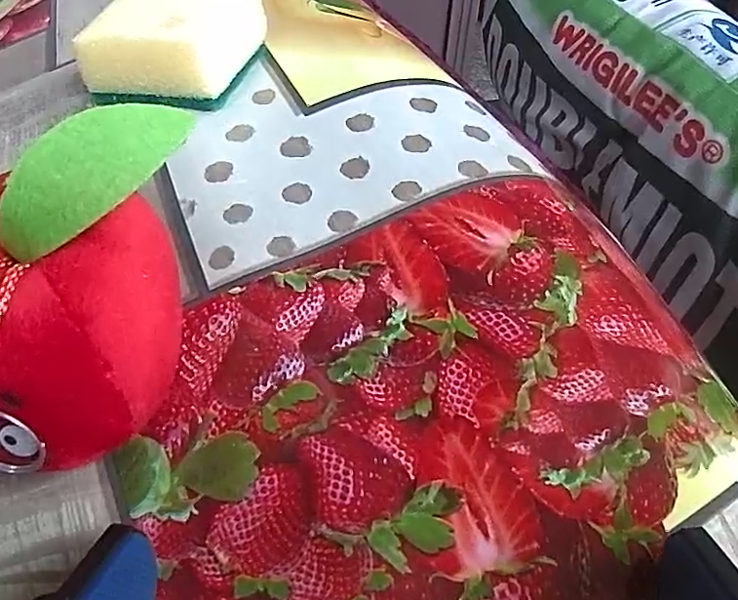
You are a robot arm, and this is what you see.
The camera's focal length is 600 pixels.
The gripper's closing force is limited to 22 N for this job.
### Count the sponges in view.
There is one sponge in view.

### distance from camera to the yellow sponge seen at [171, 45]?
Somewhere near 18.2 cm.

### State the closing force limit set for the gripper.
The gripper's closing force limit is 22 N.

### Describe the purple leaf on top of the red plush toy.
The leaf on the red plush toy is green, not purple.

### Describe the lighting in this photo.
Bright, with some glare on glossy surfaces.

